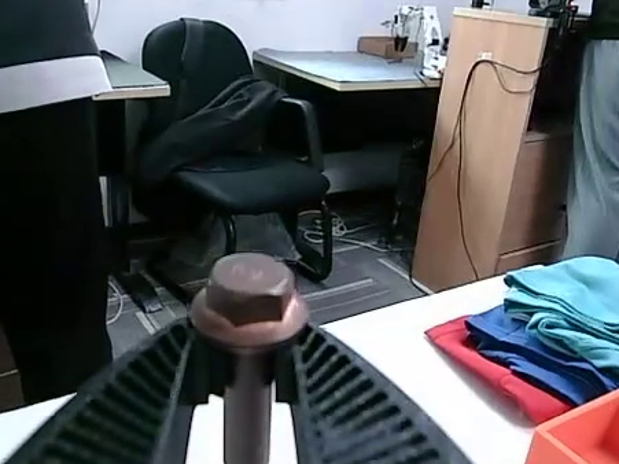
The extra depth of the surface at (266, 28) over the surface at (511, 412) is 1720mm.
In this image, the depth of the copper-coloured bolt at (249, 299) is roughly 117mm.
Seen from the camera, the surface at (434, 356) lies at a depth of 584mm.
